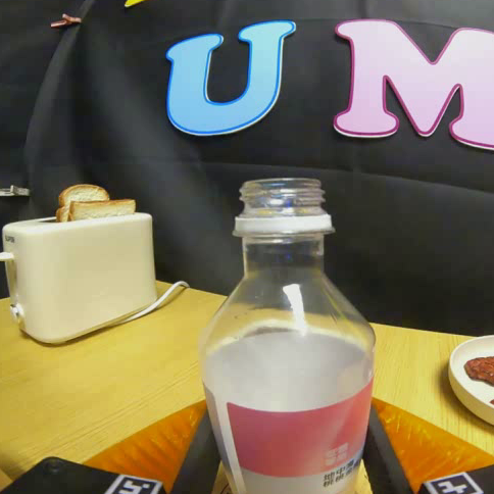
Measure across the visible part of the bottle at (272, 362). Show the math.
True size ~ 5.4 cm
Endpoints: (201, 362), (373, 362)
Apparent size = 373 - 201 = 172 px
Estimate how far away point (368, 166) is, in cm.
54.1
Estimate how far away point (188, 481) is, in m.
0.077
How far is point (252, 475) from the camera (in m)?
0.098
